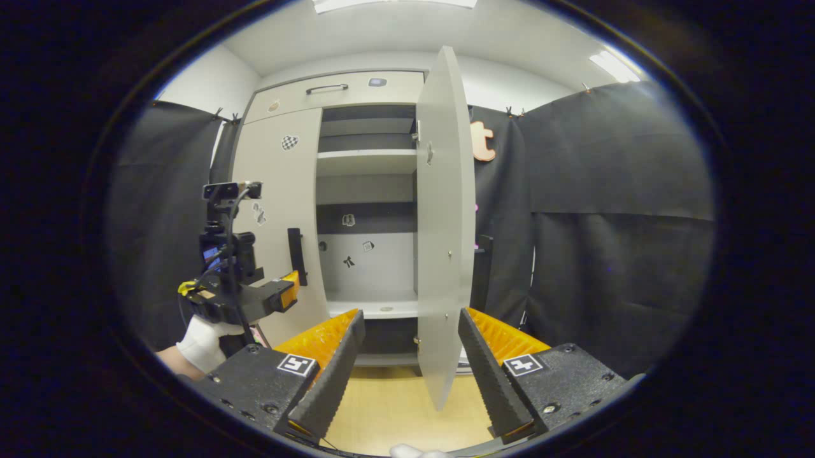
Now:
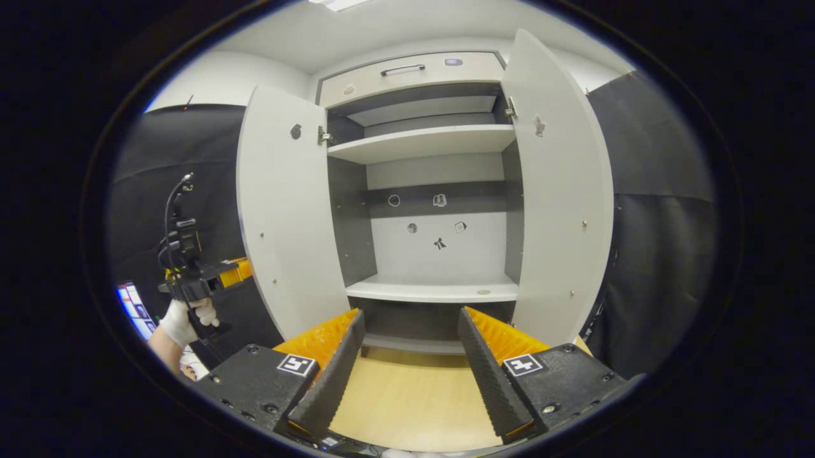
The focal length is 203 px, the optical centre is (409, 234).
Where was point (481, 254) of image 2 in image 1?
[389, 272]
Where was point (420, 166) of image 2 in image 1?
[332, 186]
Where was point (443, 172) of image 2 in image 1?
[353, 191]
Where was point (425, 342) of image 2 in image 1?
hidden
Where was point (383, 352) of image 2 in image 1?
hidden
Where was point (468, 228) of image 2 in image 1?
[375, 247]
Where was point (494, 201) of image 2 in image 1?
[401, 222]
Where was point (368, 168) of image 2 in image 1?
hidden
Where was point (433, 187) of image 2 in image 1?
[343, 207]
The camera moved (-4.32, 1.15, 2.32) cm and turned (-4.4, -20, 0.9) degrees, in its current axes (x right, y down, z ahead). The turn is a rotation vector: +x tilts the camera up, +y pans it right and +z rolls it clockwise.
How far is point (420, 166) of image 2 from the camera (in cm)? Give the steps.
Same point in image 1: (332, 186)
Lens distortion: too large to triangulate
Depth by eye: about 40.1 cm
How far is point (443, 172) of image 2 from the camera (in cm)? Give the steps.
Same point in image 1: (353, 191)
Lens distortion: too large to triangulate
Depth by eye: about 39.6 cm
